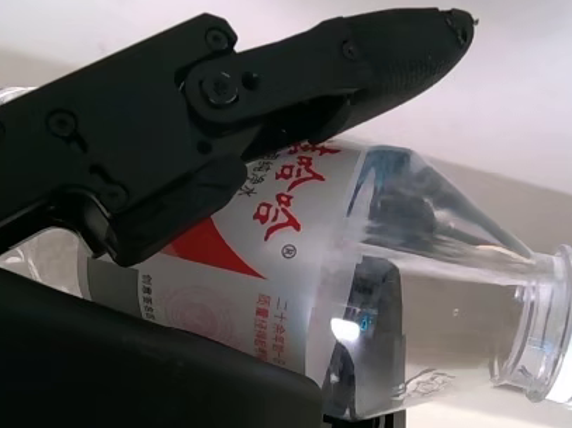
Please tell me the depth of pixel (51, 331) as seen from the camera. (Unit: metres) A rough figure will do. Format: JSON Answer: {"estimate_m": 0.06}
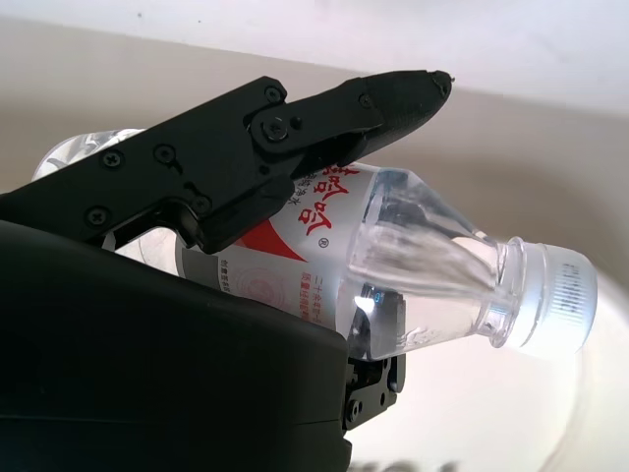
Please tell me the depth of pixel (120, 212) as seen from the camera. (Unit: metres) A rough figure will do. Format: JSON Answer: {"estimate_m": 0.07}
